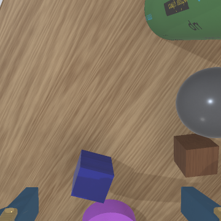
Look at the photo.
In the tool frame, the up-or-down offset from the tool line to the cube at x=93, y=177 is 0.003 meters up.
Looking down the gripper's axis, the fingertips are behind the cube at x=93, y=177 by 0.038 meters.
